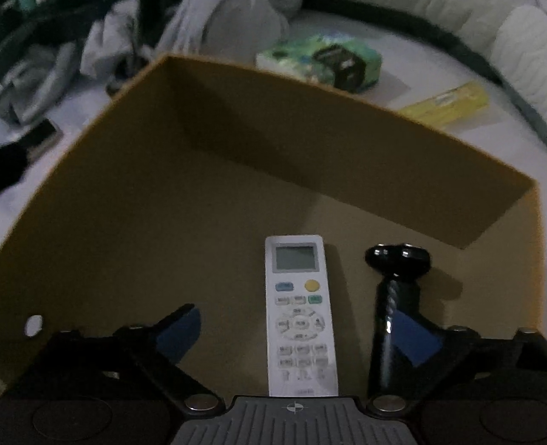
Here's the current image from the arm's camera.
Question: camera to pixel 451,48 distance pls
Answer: about 0.456 meters

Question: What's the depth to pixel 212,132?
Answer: about 0.272 meters

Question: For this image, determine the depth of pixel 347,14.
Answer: about 0.504 meters

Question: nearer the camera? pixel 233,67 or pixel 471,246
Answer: pixel 233,67

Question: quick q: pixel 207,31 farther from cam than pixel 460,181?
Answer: yes

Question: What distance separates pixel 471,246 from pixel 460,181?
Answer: about 0.075 meters

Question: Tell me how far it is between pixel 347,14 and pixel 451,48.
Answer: about 0.205 meters

